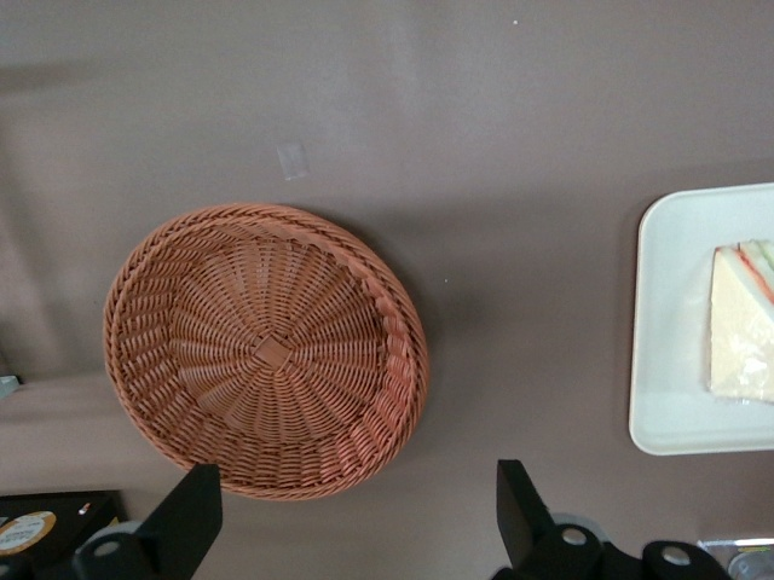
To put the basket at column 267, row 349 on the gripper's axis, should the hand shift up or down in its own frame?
down
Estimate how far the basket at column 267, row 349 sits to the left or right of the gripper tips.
0.109m left
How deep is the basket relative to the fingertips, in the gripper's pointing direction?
0.304m
